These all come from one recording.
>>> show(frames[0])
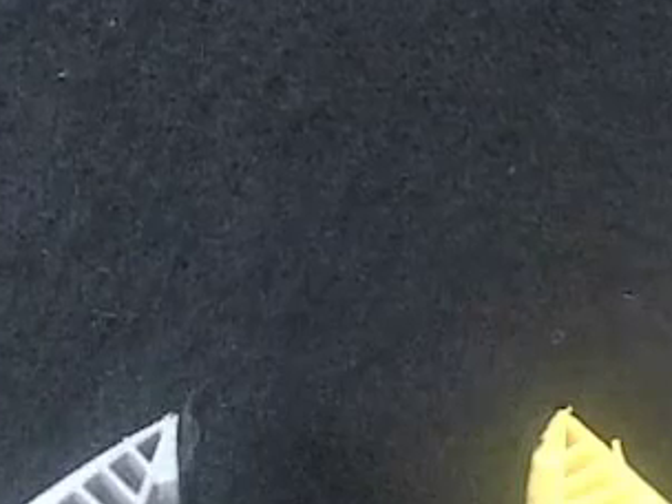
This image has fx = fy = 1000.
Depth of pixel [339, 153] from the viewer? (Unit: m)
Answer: Around 0.185m
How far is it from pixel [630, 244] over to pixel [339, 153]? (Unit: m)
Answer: Around 0.057m
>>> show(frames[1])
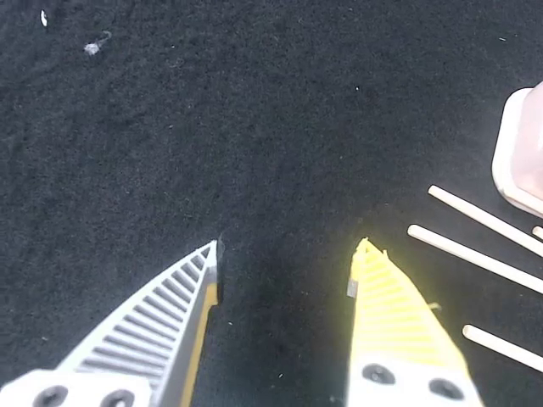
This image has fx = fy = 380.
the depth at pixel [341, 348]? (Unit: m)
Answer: Around 0.162m
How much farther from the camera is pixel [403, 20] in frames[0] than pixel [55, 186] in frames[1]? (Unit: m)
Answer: 0.034m
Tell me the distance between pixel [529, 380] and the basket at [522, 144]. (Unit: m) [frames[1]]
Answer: Around 0.107m
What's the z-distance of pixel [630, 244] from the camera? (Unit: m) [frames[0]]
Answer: Around 0.189m
